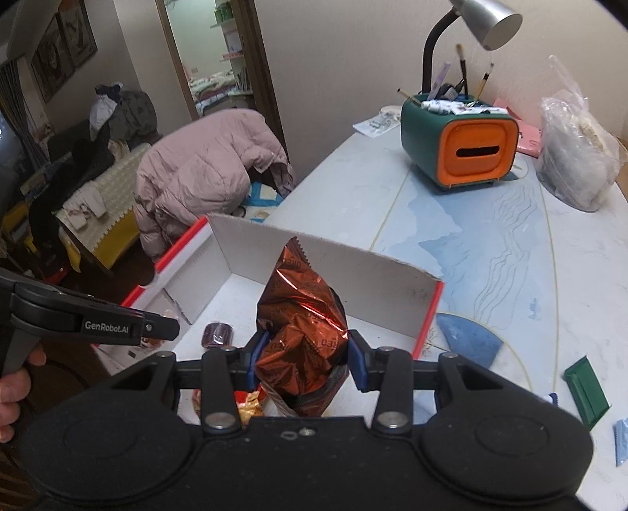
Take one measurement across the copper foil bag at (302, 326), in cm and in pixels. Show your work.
Physical size ≈ 4.2 cm
Edge pixels: (259, 326), (347, 328)
Size in the image = √((347 - 259)² + (328 - 326)²) = 88 px
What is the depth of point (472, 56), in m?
0.585
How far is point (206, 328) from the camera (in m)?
0.327
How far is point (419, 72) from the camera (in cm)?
71.1
